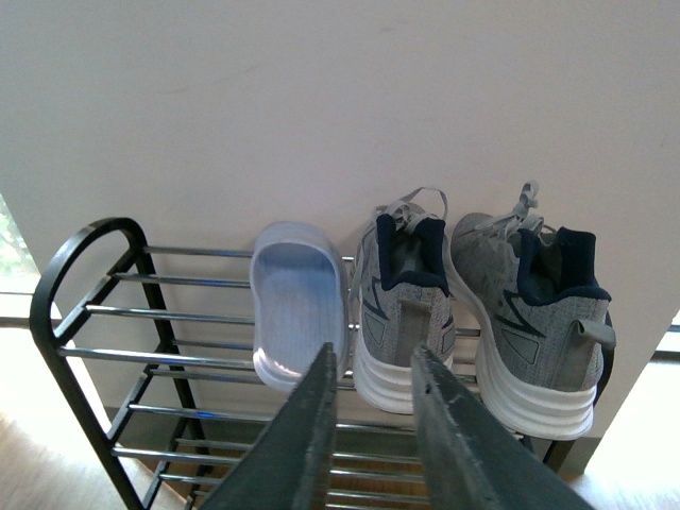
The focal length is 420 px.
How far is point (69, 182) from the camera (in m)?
0.52
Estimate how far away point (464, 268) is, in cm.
41.1
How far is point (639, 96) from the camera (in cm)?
43.0
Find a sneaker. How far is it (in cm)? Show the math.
Pixel: (523, 276)
Endpoints: (510, 213), (569, 439)
Size in pixels = √((569 − 510)² + (439 − 213)²) = 234 px
Real size ≈ 18.1 cm
Distance = focal length × real size / size in pixels = 420 × 18.1 / 234 = 32.5 cm
